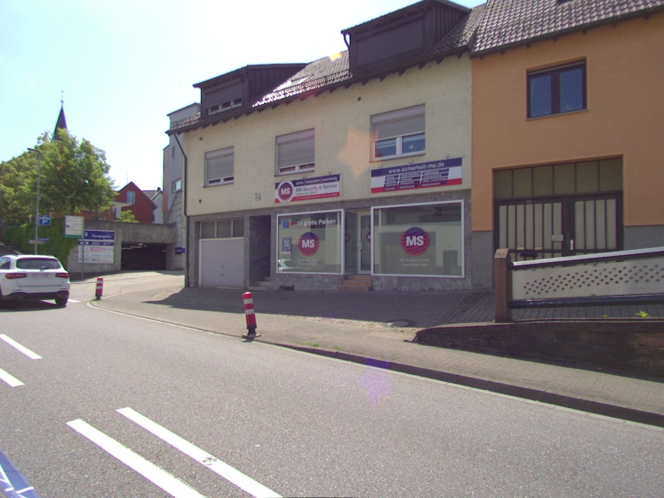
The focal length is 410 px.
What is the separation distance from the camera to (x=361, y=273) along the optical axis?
48.5 feet

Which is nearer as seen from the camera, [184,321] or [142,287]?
[184,321]

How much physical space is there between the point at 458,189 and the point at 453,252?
1753 millimetres

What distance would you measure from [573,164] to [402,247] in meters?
4.96

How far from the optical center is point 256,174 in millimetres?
16183

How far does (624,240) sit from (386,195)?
620 cm

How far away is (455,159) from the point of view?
12.0m

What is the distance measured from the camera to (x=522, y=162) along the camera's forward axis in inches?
433

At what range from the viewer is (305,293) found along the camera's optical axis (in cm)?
1486

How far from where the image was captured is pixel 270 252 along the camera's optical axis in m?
15.8

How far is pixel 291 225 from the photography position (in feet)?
53.8

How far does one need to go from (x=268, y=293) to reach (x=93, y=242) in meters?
20.1

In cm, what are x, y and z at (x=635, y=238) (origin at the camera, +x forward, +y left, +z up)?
(979, -700, 23)

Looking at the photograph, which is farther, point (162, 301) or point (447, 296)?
point (162, 301)

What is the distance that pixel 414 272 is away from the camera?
41.8 feet

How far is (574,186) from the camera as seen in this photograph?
1061cm

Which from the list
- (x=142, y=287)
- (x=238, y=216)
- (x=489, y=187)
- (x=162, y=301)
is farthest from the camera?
(x=142, y=287)

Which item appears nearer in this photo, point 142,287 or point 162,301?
point 162,301

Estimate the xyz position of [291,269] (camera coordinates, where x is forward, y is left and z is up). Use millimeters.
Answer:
(16211, 1605, -768)

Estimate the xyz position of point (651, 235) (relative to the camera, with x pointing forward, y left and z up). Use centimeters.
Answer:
(964, -727, 30)

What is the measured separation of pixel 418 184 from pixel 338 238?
3380mm

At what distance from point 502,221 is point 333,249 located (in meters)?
5.47

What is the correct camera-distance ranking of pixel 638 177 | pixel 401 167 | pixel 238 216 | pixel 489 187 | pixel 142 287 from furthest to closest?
pixel 142 287, pixel 238 216, pixel 401 167, pixel 489 187, pixel 638 177
